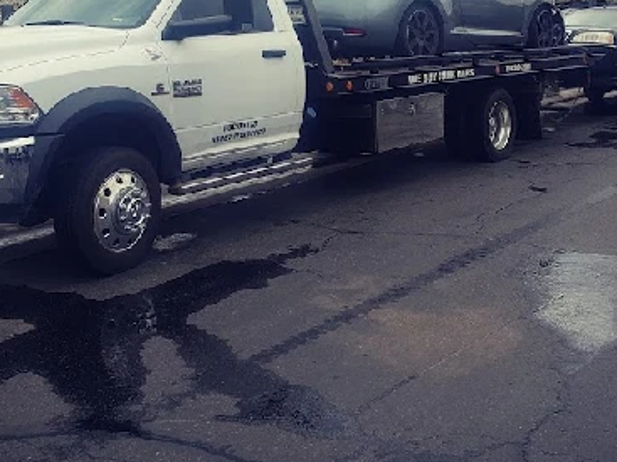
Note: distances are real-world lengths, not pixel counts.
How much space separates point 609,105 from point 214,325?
1326 centimetres

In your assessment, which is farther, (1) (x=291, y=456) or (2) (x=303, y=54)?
(2) (x=303, y=54)

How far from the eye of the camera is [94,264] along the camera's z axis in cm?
635

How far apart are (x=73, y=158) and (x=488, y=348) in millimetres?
3050

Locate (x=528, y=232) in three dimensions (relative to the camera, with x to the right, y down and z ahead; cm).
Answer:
(179, 1, 755)

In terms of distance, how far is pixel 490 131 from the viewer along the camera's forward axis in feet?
35.4

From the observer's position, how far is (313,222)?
317 inches

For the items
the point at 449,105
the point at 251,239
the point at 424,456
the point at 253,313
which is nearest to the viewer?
the point at 424,456

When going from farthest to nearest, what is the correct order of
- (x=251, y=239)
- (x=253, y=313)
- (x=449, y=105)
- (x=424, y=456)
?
1. (x=449, y=105)
2. (x=251, y=239)
3. (x=253, y=313)
4. (x=424, y=456)

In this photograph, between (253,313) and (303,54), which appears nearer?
(253,313)

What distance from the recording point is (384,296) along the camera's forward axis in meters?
5.98

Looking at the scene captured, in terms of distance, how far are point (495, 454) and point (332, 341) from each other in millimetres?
1470

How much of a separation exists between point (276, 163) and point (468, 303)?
268 cm

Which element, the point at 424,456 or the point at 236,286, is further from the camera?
the point at 236,286

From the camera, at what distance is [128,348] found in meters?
5.21

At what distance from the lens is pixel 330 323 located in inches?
217

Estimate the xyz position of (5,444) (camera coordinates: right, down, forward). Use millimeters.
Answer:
(-1289, 904, 4139)

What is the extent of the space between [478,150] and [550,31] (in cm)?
266

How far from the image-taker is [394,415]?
14.1ft

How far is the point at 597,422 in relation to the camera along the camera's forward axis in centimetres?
420

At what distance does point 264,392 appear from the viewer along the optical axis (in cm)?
460

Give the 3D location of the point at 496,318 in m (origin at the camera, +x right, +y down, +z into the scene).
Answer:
(1.11, 0.51, 5.53)

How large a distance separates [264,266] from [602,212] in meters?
3.30
